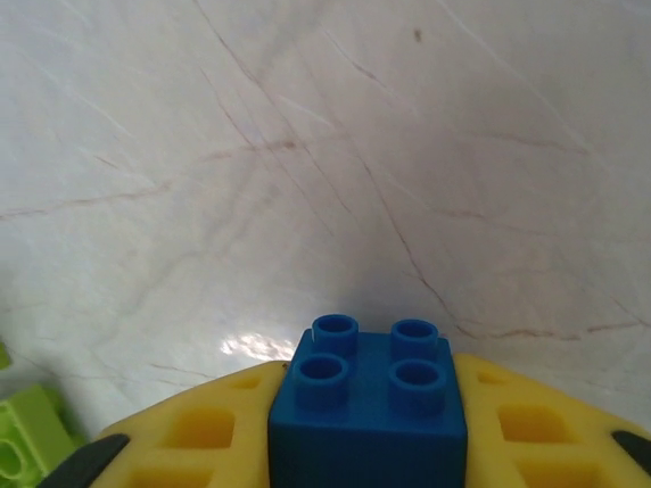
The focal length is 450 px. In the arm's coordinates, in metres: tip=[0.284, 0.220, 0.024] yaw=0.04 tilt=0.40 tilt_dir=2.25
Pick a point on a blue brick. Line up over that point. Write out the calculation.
Blue brick: pixel (365, 414)
Going straight down, the gripper lands at: (366, 385)
Offset right in the picture ~ 0.005 m
Offset up in the picture ~ 0.007 m, ignoring height (the point only appears below the landing spot because of the viewpoint)
Picture right, in the arm's axes = (cos(yaw), sin(yaw)) = (cos(0.04), sin(0.04)) = (0.999, 0.040)
Picture up, in the arm's axes = (-sin(yaw), cos(yaw)) = (-0.040, 0.999)
Move = offset right * picture right + offset up * picture up = 0.005 * (0.999, 0.040) + 0.007 * (-0.040, 0.999) = (0.005, 0.007) m
Target = tip + move = (0.284, 0.220) + (0.005, 0.007) = (0.289, 0.227) m
Length of the move = sqrt(0.005**2 + 0.007**2) = 0.009 m
Lined up to begin with (within 0.02 m)? 0.009 < 0.02, so yes
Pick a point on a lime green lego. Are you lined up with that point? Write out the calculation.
Lime green lego: pixel (36, 439)
Going straight down, the gripper lands at: (366, 385)
Offset right in the picture ~ -0.096 m
Offset up in the picture ~ -0.030 m
Picture right, in the arm's axes = (cos(yaw), sin(yaw)) = (cos(0.04), sin(0.04)) = (0.999, 0.040)
Picture up, in the arm's axes = (-sin(yaw), cos(yaw)) = (-0.040, 0.999)
Move = offset right * picture right + offset up * picture up = -0.096 * (0.999, 0.040) + (-0.030) * (-0.040, 0.999) = (-0.095, -0.034) m
Target = tip + move = (0.284, 0.220) + (-0.095, -0.034) = (0.189, 0.186) m
Length of the move = sqrt((-0.095)**2 + (-0.034)**2) = 0.101 m
Lined up (within 0.02 m)? 0.101 >= 0.02, so no
